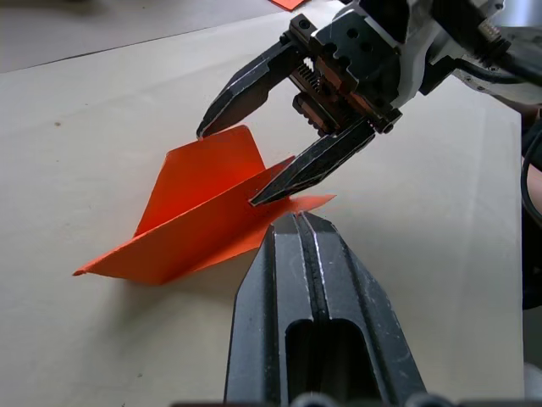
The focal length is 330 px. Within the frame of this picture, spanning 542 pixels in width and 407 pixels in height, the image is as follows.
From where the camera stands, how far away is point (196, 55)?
33.0 cm

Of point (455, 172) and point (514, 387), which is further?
point (455, 172)

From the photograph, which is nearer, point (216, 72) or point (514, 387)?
point (514, 387)

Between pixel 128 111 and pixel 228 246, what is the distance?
13.6 centimetres

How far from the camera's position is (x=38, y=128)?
207 mm

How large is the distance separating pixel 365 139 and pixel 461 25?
63 mm

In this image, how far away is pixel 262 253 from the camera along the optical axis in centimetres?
7.5

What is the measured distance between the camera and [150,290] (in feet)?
0.540

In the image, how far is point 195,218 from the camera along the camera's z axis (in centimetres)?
16.4

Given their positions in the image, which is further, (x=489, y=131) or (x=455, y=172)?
(x=489, y=131)

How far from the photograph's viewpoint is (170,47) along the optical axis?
1.060 ft

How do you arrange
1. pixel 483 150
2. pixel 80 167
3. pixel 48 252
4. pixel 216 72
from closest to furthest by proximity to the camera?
pixel 48 252
pixel 80 167
pixel 216 72
pixel 483 150

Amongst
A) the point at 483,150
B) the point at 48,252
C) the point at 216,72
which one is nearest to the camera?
the point at 48,252

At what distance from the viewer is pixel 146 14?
0.343 meters

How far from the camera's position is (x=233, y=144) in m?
0.205

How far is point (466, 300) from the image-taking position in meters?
0.236

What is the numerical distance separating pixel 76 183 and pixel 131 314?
0.086 m

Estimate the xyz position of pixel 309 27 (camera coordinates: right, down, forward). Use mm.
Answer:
(21, -94, 178)

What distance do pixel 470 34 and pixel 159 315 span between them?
0.618ft

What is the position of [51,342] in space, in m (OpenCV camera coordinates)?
(-0.089, 0.057, 0.135)

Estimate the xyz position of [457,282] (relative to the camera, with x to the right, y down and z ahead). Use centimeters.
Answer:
(13.9, 5.9, 24.5)

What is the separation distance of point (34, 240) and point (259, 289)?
146mm

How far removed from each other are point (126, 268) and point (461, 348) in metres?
0.202
